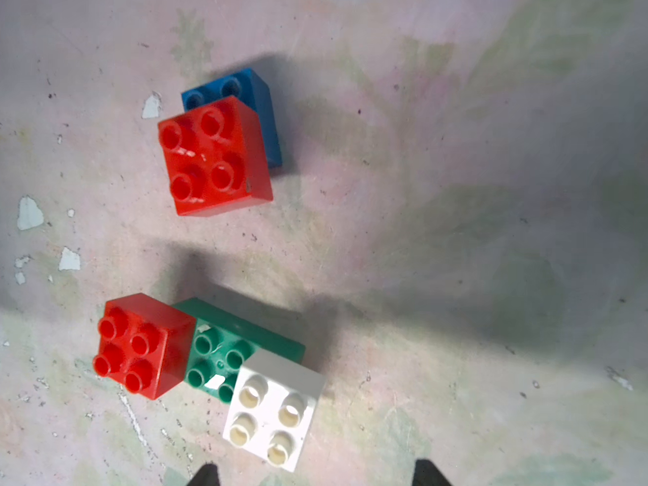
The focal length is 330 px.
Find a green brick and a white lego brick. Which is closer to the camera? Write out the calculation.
Green brick: pixel (226, 338), depth ≈ 14.9 cm
White lego brick: pixel (279, 389), depth ≈ 12.5 cm
Comparison: 12.5 < 14.9
Closer to the camera: white lego brick
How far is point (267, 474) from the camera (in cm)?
17.7
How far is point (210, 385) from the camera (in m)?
0.15
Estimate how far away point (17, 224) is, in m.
0.20
